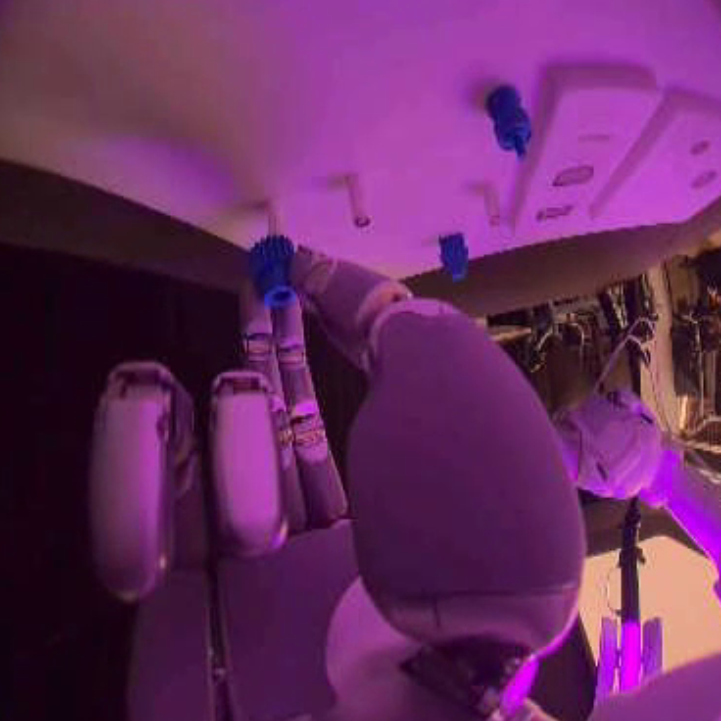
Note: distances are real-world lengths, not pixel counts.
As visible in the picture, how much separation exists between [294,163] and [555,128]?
112 mm

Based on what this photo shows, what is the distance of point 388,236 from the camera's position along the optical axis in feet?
0.570

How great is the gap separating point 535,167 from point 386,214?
0.282 ft

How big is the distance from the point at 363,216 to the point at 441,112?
0.050m

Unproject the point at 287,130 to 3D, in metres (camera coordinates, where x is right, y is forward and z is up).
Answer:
(-0.026, 0.081, 0.068)

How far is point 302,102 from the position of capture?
7.2 centimetres

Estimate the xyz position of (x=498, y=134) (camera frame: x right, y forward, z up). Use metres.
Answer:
(0.053, 0.079, 0.069)

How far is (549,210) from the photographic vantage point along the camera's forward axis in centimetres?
13.8

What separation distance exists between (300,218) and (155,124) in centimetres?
8.6

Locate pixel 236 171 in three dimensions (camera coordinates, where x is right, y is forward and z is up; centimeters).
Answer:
(-5.1, 9.2, 6.4)

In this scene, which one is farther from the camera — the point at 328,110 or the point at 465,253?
the point at 465,253

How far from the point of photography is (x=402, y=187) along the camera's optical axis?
12.6 cm

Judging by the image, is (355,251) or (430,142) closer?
(430,142)

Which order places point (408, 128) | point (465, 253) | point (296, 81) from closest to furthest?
point (296, 81) → point (408, 128) → point (465, 253)

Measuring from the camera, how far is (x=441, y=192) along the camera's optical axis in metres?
0.133

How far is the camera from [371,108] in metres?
0.079

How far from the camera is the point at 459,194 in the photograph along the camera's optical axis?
137mm

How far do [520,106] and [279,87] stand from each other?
3.37 inches

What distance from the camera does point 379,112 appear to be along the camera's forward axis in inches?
3.21

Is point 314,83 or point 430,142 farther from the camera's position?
point 430,142

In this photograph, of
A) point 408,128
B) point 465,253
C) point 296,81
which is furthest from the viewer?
point 465,253

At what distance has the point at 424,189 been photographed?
130 mm

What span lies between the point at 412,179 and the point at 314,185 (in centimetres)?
4.9
